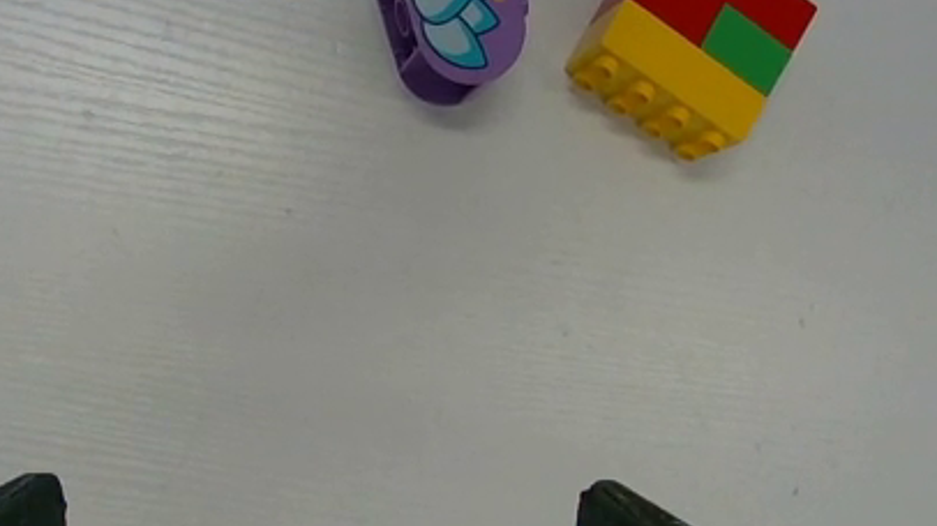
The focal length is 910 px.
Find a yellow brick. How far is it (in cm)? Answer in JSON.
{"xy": [649, 74], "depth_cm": 30.8}
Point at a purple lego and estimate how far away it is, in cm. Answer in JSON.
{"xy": [455, 10], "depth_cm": 29.3}
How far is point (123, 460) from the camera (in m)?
0.315
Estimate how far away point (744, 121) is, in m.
0.315
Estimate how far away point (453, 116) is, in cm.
32.8
